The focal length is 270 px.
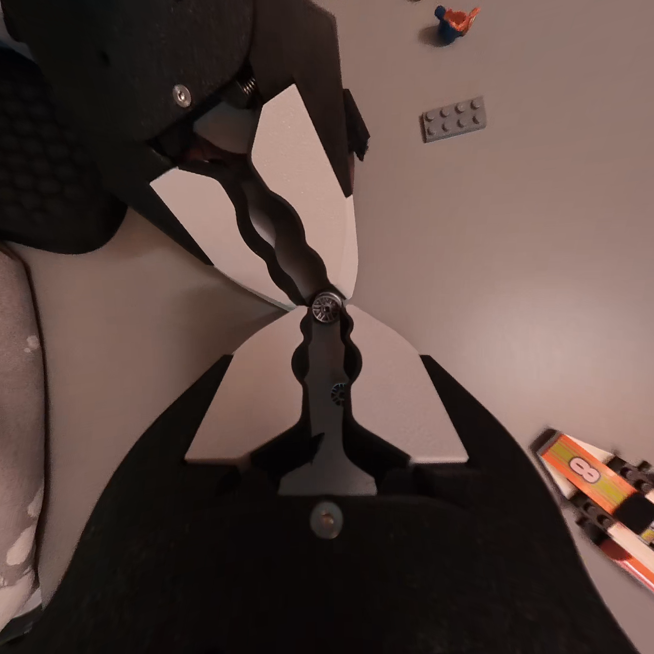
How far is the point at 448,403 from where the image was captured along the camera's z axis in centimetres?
7.7

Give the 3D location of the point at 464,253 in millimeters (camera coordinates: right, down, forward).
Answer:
(77, -41, 154)

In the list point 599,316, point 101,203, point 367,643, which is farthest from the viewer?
point 101,203

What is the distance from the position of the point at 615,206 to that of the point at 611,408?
0.104 meters

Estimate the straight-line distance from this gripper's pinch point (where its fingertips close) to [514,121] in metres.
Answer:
0.146

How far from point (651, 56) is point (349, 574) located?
0.256m

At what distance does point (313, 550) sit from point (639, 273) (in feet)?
0.646

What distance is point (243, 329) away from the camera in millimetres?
177

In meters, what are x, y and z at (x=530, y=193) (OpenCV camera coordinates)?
(0.110, -0.072, 0.148)

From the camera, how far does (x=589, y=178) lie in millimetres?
143

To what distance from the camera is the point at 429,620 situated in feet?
0.128

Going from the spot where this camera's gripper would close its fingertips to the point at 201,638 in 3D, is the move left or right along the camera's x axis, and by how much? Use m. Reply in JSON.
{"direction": "left", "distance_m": 0.017}

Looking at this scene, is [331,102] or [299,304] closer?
[331,102]

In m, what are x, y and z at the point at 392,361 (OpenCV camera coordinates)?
(0.022, 0.012, 0.092)

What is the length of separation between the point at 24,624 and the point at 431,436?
369 mm

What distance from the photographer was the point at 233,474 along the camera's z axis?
0.202 feet

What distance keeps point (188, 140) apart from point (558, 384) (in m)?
0.208

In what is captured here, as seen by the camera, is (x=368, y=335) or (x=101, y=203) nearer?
(x=368, y=335)

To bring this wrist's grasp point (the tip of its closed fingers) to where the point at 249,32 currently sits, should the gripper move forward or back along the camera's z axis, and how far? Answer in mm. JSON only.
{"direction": "back", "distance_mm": 64}

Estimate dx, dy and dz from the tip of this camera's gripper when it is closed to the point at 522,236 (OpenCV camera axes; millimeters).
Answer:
(106, -41, 5)

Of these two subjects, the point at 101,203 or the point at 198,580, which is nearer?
the point at 198,580

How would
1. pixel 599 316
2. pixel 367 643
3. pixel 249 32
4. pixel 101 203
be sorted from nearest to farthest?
pixel 367 643, pixel 249 32, pixel 599 316, pixel 101 203

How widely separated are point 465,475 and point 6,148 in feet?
1.042

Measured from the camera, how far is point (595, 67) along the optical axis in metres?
0.143

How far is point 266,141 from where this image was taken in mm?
100

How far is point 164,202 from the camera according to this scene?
0.115 m

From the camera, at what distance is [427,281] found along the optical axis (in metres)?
0.157
